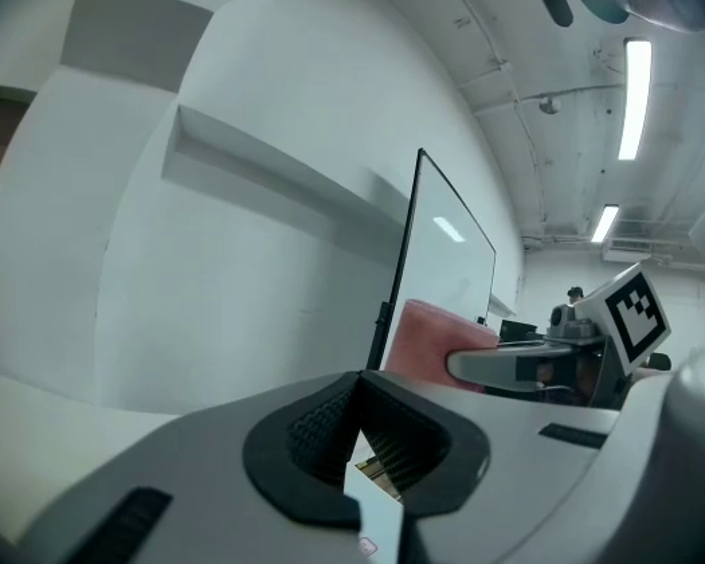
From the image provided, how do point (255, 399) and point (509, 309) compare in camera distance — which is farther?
point (509, 309)

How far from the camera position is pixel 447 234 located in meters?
0.81

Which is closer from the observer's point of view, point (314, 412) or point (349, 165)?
point (314, 412)

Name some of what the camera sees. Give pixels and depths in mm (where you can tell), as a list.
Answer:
- panel [378,531]
- cloth [438,340]: 172 mm

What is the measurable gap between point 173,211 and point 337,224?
0.57 metres

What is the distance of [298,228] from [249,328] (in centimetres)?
38.5

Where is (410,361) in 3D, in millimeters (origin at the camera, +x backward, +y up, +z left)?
(-183, -77, -55)

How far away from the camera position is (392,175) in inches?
30.05

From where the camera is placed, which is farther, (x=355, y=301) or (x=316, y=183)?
(x=355, y=301)

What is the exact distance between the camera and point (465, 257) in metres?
0.96

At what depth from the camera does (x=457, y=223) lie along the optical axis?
0.86m

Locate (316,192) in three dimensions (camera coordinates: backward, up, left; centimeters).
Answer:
(-70.0, 33.0, 13.4)

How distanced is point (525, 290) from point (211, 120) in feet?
19.44

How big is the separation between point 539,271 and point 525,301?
79.8 centimetres

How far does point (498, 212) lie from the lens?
2095mm

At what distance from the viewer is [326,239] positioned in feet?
2.55

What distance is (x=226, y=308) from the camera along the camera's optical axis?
56.8 cm

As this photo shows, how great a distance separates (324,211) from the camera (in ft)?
2.47
